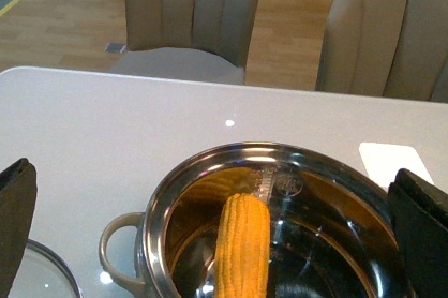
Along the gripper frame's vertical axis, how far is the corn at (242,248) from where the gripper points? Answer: 23.8 cm down
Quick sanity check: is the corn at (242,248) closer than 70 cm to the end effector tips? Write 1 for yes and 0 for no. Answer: 1
